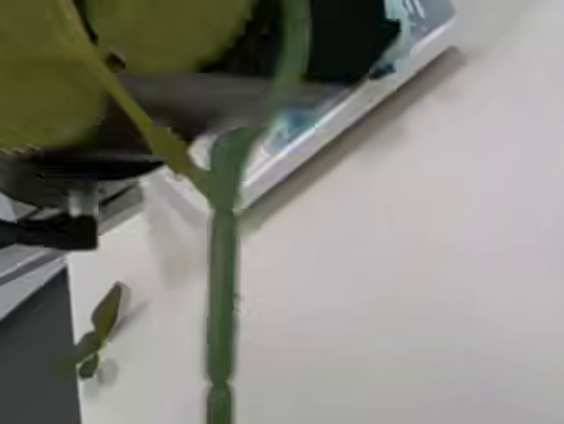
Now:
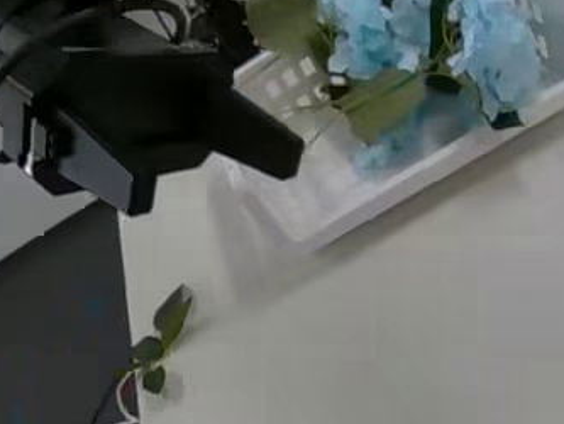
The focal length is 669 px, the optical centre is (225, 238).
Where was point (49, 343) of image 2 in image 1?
[43, 400]
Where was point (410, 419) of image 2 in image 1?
[312, 351]
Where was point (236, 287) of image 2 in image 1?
[164, 273]
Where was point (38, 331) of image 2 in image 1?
[31, 390]
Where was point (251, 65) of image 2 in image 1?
hidden
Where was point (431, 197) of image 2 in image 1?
[331, 158]
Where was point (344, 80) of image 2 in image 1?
hidden
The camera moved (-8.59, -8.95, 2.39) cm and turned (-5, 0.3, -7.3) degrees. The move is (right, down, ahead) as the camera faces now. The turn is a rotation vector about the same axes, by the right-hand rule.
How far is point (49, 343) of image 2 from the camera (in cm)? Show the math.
Same point in image 1: (43, 400)
Lens distortion: small
Corrected for the turn = (43, 400) rotated by (5, -0.3, 7.3) degrees = (27, 316)
Parallax in y = 316 - 343 = -27 px
Pixels from centre = 316 - 238 = 78 px
Depth = (focal length * move down - pixels from centre * move ahead) / parallax = (669 * (-8.95) - 78 * 2.39) / (-27) = (-5987.55 - 186.42) / (-27) = -6173.97 / (-27) = 228.7 cm
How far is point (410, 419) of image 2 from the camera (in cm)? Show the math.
Same point in image 1: (312, 351)
Lens distortion: small
Corrected for the turn = (312, 351) rotated by (5, -0.3, 7.3) degrees = (296, 302)
Parallax in y = 302 - 419 = -117 px
Pixels from centre = 302 - 238 = 64 px
Depth = (focal length * move down - pixels from centre * move ahead) / parallax = (669 * (-8.95) - 64 * 2.39) / (-117) = (-5987.55 - 152.96) / (-117) = -6140.51 / (-117) = 52.5 cm
